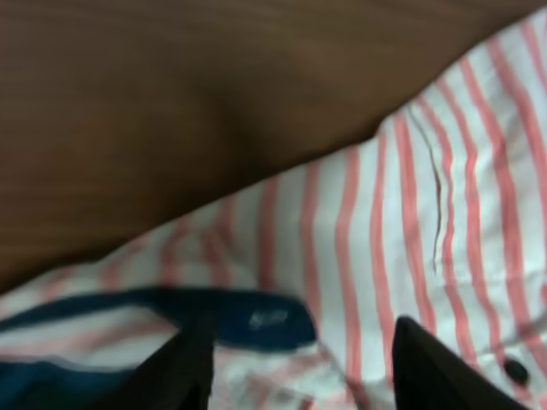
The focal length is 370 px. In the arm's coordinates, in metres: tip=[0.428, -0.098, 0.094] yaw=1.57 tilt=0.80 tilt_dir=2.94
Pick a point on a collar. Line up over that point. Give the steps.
Collar: at (258, 321)
Where the gripper would land: (256, 331)
Gap right in the picture ≈ 0.000 m
Gap up in the picture ≈ 0.005 m
Picture right, in the arm's axes = (cos(yaw), sin(yaw)) = (cos(1.57), sin(1.57)) = (0.001, 1.000)
Picture up, in the arm's axes = (-sin(yaw), cos(yaw)) = (-1.000, 0.001)
Move = gap right · picture right + gap up · picture up = 0.000 · (0.001, 1.000) + 0.005 · (-1.000, 0.001) = (-0.005, 0.000) m
Target = tip + move = (0.428, -0.098) + (-0.005, 0.000) = (0.423, -0.098) m
Distance to move = √((-0.005)² + 0.000²) = 0.005 m
Lined up to begin with (within 0.02 m)? 0.005 < 0.02, so yes
